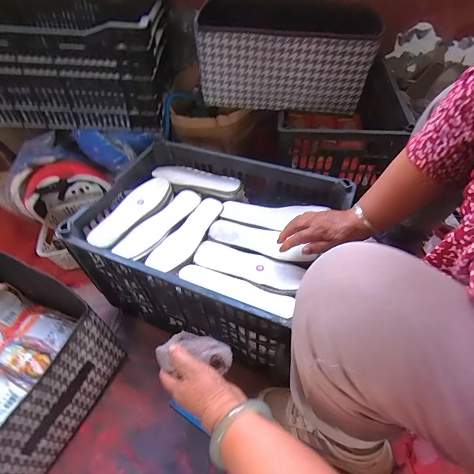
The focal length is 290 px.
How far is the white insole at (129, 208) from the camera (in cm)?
63.4
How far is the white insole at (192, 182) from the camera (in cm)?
70.7
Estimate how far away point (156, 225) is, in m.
0.62
